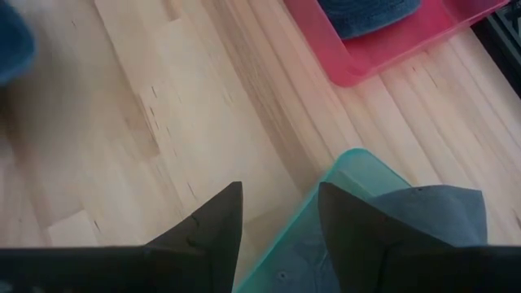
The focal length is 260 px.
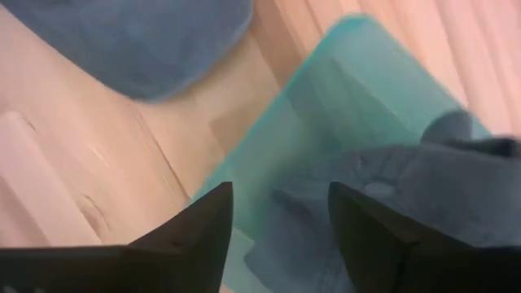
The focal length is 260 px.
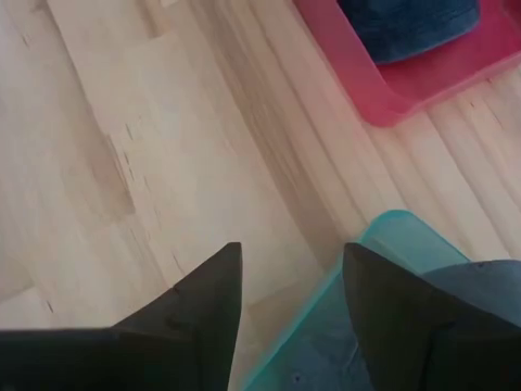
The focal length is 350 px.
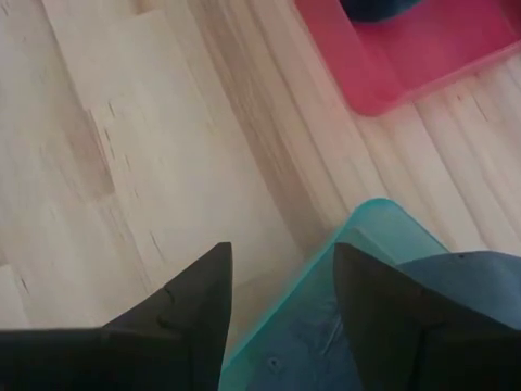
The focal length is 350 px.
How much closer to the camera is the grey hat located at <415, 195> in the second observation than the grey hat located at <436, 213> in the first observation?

39 mm

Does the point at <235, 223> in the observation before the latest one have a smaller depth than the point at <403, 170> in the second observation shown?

nope

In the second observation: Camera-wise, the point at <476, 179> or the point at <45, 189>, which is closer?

the point at <476, 179>

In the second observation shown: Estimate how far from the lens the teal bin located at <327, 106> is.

222 mm

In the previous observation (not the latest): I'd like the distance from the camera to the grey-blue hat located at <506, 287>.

166 mm

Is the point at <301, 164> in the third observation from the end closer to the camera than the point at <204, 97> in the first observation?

yep

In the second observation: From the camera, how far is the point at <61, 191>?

229 mm

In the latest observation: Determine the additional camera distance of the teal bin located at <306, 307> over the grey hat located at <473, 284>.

36 mm

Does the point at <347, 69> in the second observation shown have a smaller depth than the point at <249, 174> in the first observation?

yep

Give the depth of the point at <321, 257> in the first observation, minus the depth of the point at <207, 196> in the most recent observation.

-71 mm

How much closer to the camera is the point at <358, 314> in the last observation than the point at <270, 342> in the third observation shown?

177 mm

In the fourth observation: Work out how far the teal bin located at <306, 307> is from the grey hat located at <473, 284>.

88 mm

